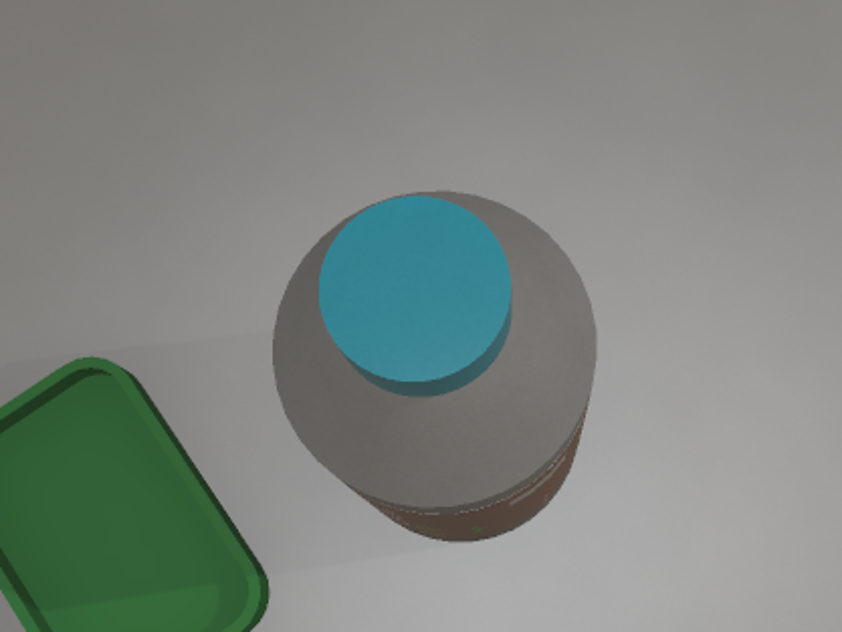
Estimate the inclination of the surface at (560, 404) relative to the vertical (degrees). 33°.
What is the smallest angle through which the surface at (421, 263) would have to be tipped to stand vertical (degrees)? 90°.
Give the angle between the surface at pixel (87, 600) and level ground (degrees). 0°.
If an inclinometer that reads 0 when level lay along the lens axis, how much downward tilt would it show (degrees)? 75°.
